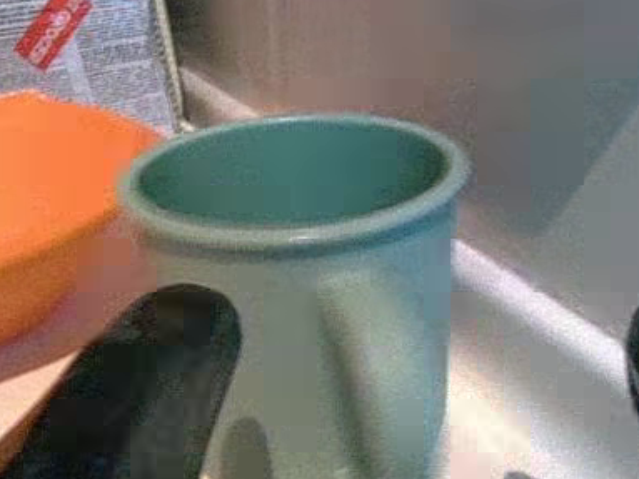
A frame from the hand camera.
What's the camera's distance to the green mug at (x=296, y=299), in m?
About 0.145 m.
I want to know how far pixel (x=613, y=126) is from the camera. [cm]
About 15.7 cm.
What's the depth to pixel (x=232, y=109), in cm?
About 40.7 cm.
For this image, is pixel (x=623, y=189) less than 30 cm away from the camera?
Yes.
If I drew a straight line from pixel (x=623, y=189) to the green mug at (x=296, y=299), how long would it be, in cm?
About 8.2 cm.
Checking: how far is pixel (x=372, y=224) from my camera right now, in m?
About 0.139 m.
